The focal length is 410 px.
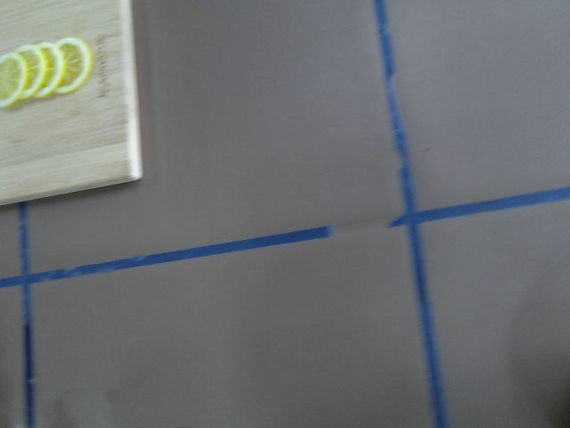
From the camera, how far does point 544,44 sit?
358 mm

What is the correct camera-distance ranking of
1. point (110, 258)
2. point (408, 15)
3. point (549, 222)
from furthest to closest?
point (110, 258)
point (408, 15)
point (549, 222)

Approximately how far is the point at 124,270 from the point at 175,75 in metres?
0.207

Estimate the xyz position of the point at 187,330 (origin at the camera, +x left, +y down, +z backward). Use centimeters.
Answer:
(9.5, 11.3, -39.5)

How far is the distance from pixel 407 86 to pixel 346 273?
180 millimetres

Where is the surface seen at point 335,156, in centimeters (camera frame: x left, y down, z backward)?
(-4.6, -5.2, -38.5)

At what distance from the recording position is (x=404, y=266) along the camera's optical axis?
0.363 metres

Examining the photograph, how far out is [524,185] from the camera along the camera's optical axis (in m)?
0.350

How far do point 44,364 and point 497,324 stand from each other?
1.427 feet

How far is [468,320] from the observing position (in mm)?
348

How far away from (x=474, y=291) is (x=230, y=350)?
224mm

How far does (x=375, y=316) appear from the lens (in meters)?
0.363

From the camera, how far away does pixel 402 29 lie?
1.264 feet

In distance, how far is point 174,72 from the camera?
1.406ft

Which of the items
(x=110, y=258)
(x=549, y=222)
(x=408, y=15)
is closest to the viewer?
(x=549, y=222)

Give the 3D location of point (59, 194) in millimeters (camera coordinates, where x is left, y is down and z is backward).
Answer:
(242, -19, -439)

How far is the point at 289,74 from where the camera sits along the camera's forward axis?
1.324ft

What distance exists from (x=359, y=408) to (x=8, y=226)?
1.339 feet

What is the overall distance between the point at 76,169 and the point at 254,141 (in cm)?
18.6

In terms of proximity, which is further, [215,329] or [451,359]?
[215,329]

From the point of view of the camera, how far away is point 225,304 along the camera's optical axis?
0.391 m

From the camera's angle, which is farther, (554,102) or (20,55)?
(20,55)

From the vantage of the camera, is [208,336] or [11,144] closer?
[208,336]
